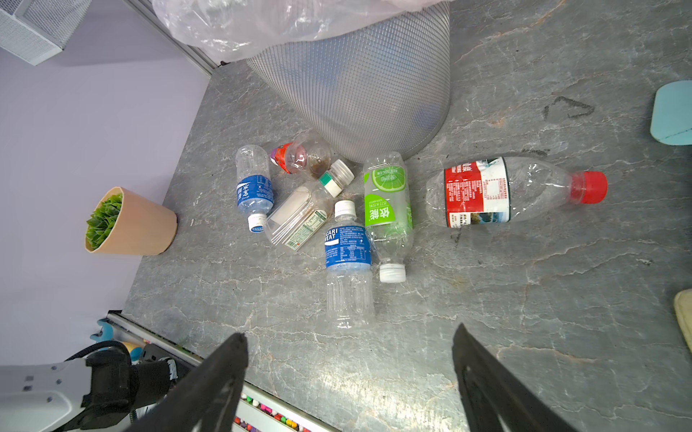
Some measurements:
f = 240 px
### Working leftmost-first in the camera view, which should be grasped before the other, the white-capped blue bottle at 253,189 or the white cap at 393,272? Answer in JSON.
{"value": "the white-capped blue bottle"}

### Reading the image from its left edge, does the white-capped blue bottle at 253,189 come later than the white cap at 393,272? Answer in JSON.
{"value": "no"}

### Would a line sliding down from the top of the photo reach the white cap at 393,272 before the white-capped blue bottle at 253,189? Answer in JSON.
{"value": "no"}

